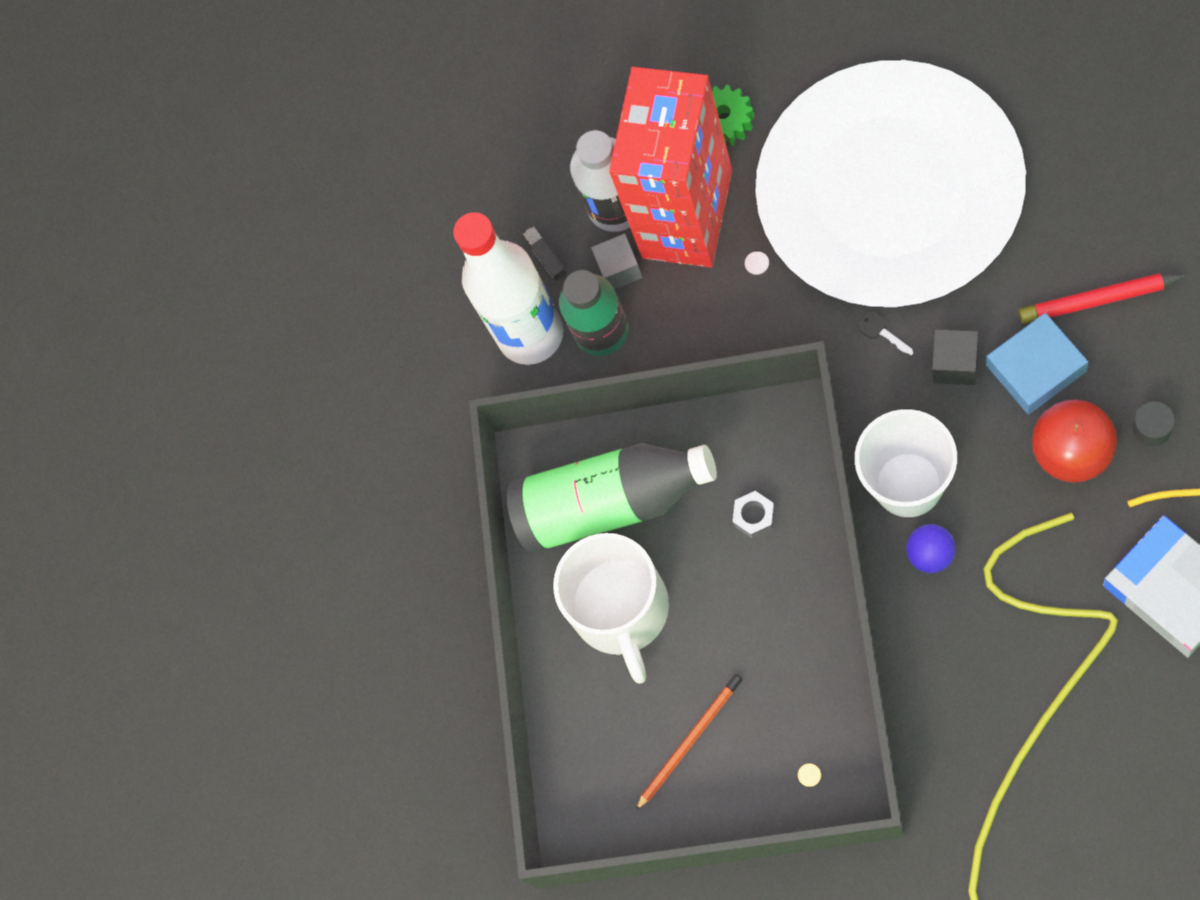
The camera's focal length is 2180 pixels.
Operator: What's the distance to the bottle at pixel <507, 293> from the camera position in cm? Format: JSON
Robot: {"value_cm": 177}
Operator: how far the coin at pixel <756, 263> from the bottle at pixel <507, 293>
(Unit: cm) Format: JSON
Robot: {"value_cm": 25}
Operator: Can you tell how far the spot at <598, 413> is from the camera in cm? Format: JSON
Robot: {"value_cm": 188}
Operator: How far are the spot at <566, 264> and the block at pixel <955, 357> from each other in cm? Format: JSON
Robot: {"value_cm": 36}
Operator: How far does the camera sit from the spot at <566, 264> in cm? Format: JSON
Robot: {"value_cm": 194}
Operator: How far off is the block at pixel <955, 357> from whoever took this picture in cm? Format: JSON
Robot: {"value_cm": 182}
